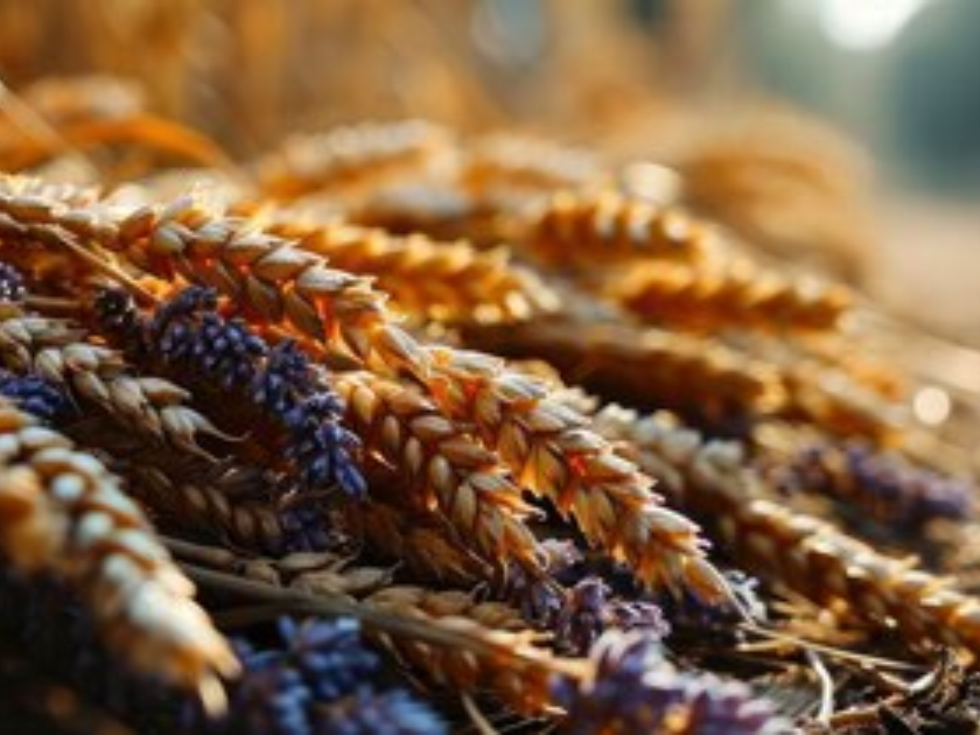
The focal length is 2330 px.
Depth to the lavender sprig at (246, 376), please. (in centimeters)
32.6
